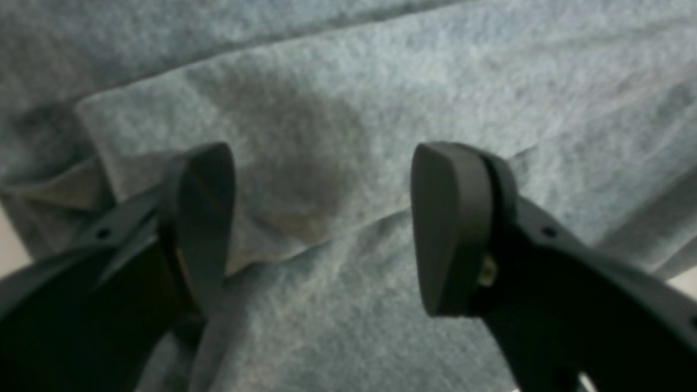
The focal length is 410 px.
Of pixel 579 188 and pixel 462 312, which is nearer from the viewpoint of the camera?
pixel 462 312

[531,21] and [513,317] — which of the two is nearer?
[513,317]

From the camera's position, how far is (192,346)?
116 mm

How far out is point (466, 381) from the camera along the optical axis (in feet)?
0.51

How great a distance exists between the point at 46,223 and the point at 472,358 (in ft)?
0.48

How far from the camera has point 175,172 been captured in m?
0.08

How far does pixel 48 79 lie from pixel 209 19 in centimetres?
4.3

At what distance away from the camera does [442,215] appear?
0.08 m

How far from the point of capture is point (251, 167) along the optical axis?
0.376ft

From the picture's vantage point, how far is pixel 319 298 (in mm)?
128

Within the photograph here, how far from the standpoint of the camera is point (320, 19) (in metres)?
0.12

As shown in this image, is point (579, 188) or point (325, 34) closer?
point (325, 34)

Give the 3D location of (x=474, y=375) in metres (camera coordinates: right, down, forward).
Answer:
(0.047, 0.068, 0.155)

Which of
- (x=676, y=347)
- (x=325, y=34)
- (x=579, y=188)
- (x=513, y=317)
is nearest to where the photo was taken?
(x=676, y=347)

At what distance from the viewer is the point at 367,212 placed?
0.12 m

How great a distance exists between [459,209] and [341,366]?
3.42 inches

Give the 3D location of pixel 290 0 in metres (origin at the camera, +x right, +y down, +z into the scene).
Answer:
(-0.017, -0.056, 0.115)

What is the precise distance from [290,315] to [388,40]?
85 mm

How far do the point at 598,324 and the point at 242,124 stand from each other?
91 mm

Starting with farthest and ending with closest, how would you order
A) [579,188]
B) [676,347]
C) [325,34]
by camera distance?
[579,188]
[325,34]
[676,347]

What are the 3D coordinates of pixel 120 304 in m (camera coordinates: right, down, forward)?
(-0.040, 0.019, 0.070)

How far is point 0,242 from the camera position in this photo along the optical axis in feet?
0.37

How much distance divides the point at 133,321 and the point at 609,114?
0.17 m
